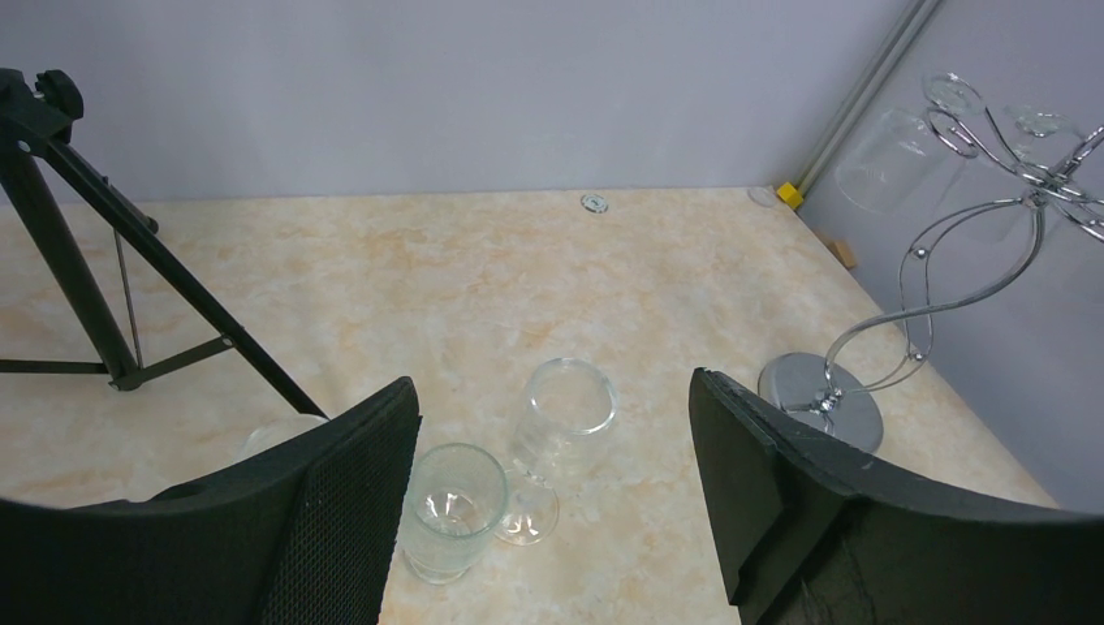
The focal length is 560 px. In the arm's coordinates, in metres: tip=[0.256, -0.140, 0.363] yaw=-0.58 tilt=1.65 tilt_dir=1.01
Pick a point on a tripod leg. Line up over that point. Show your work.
Tripod leg: at (102, 195)
Spot straight below the gripper: below the image
Error right in the image ≈ -0.234 m
Error up in the image ≈ 0.172 m
Image right, in the arm's axes = (cos(yaw), sin(yaw)) = (cos(-0.58), sin(-0.58)) = (0.836, -0.548)
Image up, in the arm's axes = (-sin(yaw), cos(yaw)) = (0.548, 0.836)
Move = error right * image right + error up * image up = -0.234 * (0.836, -0.548) + 0.172 * (0.548, 0.836) = (-0.101, 0.272) m
Target = tip + move = (0.256, -0.140) + (-0.101, 0.272) = (0.155, 0.132) m
Length of the move = sqrt((-0.101)^2 + 0.272^2) = 0.290 m
Lined up already (within 0.02 m)? 0.290 >= 0.02, so no
